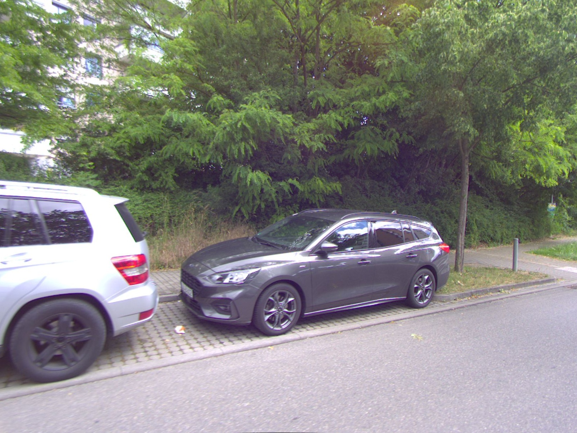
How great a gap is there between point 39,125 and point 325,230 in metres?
6.59

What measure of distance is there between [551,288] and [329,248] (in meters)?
5.80

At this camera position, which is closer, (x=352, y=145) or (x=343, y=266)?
(x=343, y=266)

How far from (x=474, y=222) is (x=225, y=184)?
10.2 m

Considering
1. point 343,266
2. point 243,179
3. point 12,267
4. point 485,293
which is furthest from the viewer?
point 243,179

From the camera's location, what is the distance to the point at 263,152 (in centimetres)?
942

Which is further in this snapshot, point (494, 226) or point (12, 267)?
point (494, 226)

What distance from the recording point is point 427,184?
13.7m

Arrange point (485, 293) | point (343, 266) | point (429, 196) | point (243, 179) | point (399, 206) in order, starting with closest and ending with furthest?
point (343, 266) → point (485, 293) → point (243, 179) → point (399, 206) → point (429, 196)

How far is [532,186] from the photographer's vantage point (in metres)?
18.6

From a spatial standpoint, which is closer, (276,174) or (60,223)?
(60,223)

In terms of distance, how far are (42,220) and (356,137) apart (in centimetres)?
792

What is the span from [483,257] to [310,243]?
831cm

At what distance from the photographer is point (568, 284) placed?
8.06 m

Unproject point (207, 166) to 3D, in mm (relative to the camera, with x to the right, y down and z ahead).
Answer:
(-2402, -1418, 10531)

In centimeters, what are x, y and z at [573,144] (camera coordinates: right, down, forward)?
(1113, -270, 1411)

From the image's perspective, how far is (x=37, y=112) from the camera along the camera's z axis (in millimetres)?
7763

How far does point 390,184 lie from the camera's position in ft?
43.1

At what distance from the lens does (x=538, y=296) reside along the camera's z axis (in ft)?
22.4

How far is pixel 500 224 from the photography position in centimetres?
1584

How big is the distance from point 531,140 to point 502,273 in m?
3.22

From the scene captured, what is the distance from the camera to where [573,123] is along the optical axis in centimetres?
1251

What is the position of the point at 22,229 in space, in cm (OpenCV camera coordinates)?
(-224, 11, 294)
